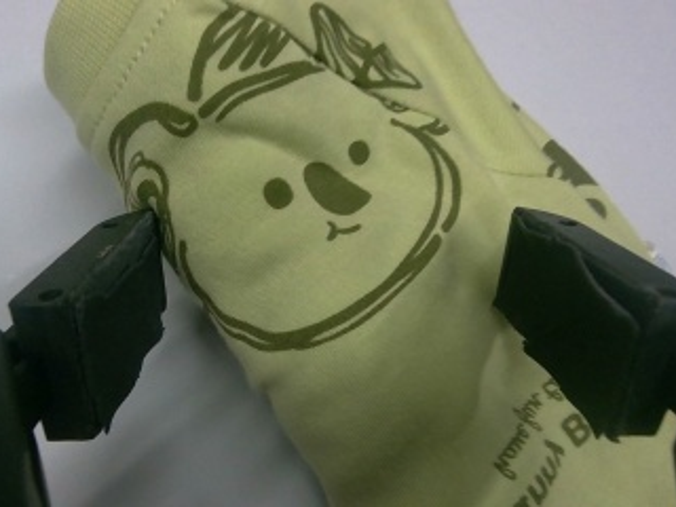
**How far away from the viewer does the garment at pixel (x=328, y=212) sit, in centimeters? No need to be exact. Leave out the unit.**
9

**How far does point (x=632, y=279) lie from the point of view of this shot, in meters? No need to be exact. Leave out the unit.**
0.07

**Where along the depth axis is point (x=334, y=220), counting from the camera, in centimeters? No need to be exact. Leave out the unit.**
9

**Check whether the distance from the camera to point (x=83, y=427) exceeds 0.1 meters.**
no

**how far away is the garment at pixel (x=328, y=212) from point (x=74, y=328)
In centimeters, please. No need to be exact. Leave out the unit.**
5

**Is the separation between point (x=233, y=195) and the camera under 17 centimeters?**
yes

